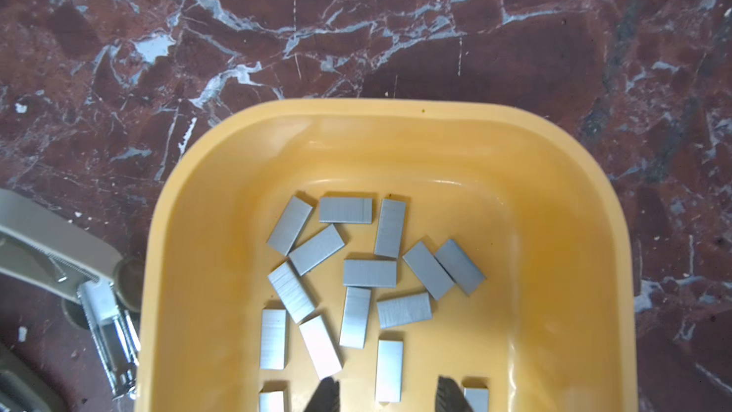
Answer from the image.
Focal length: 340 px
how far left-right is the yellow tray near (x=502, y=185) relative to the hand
right by 64 millimetres

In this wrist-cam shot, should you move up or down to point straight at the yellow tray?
up

